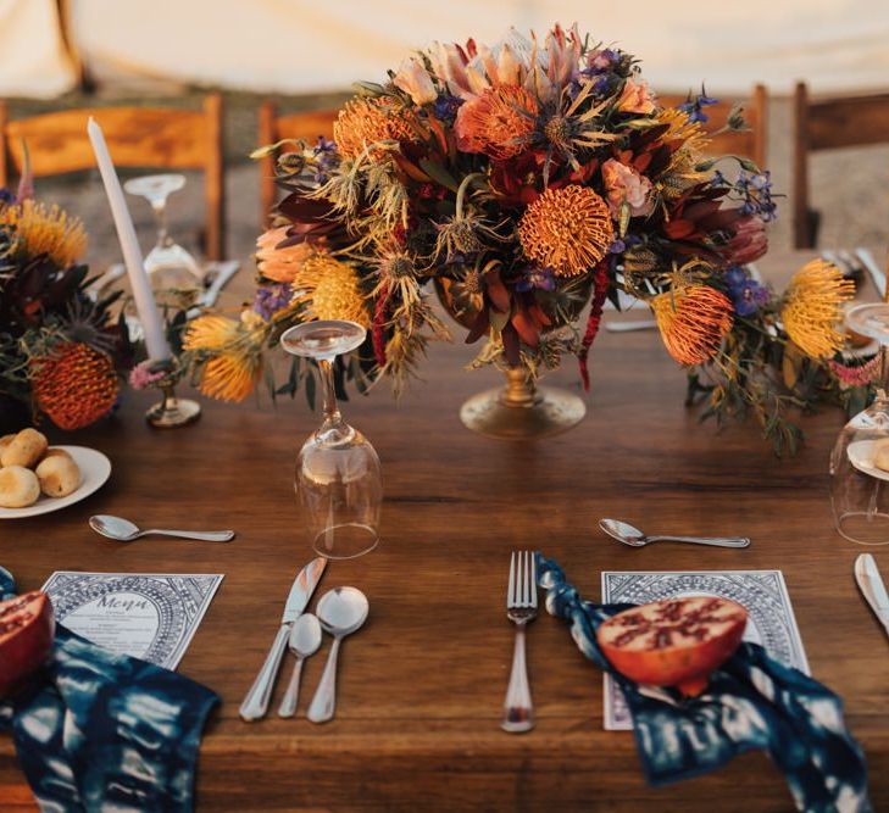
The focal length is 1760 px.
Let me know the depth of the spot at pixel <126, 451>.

about 6.1 ft

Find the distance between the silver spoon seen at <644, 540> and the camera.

about 5.3 ft

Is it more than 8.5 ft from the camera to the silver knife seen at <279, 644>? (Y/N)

N

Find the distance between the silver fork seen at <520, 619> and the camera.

about 4.9 ft

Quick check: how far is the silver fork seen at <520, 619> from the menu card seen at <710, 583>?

about 0.6 ft

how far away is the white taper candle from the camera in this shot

about 6.0 ft

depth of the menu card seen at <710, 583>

about 5.1 ft

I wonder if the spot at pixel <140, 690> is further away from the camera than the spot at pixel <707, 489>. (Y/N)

N

